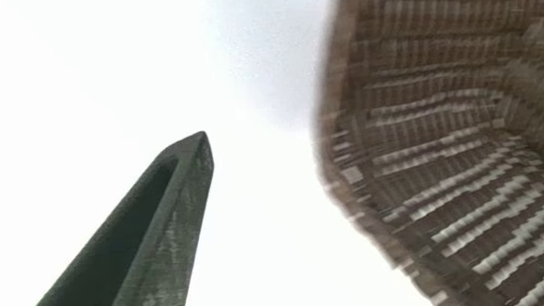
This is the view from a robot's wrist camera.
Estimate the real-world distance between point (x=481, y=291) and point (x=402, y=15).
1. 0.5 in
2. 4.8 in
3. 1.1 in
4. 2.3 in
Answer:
2. 4.8 in
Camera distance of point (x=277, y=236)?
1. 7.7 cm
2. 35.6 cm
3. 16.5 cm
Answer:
2. 35.6 cm
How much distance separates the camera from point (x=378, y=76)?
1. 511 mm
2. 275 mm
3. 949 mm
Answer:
2. 275 mm
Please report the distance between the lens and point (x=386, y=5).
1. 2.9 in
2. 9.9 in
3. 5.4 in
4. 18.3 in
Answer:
2. 9.9 in
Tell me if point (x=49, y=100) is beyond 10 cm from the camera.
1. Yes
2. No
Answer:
1. Yes
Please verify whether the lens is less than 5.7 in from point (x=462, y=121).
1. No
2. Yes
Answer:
1. No
